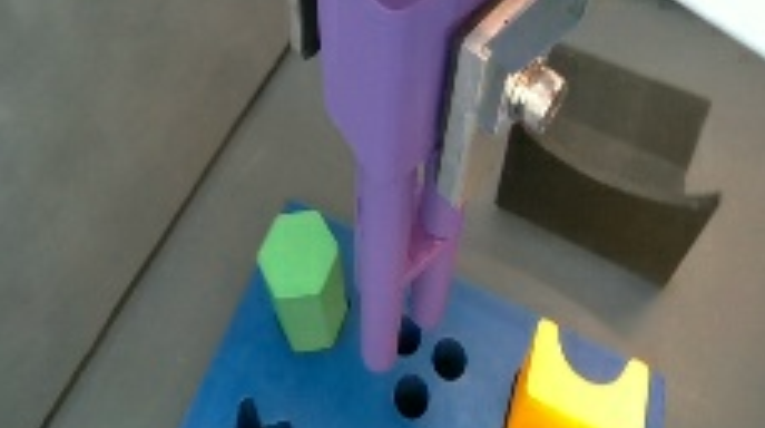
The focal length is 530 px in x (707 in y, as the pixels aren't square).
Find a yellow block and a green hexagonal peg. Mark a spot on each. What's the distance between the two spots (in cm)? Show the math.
Yellow block: pixel (582, 426), depth ≈ 21.9 cm
Green hexagonal peg: pixel (298, 259), depth ≈ 25.9 cm
Difference across the image ≈ 13.3 cm
Depth difference = 25.9 − 21.9 = 4.0 cm
Total distance = √(difference across the image² + depth difference²) = √(13.3² + 4.0²) = 13.9 cm
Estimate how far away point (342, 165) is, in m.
0.409
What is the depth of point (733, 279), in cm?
34.6
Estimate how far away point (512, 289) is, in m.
0.354
